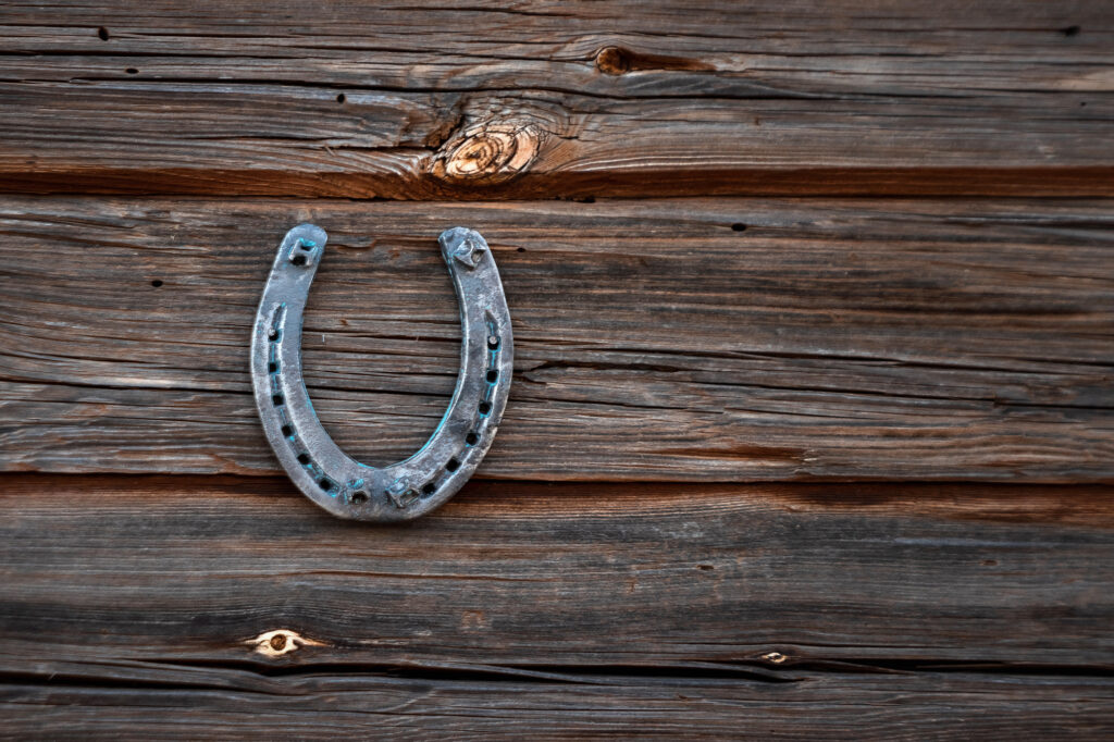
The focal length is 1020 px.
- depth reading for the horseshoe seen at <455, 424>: 50.8 cm.
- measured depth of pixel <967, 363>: 52.6 cm.
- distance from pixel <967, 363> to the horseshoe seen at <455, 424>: 26.6 cm.
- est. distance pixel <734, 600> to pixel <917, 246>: 20.5 cm.
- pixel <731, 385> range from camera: 52.3 cm.
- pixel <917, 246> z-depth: 52.3 cm.
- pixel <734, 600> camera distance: 52.4 cm.
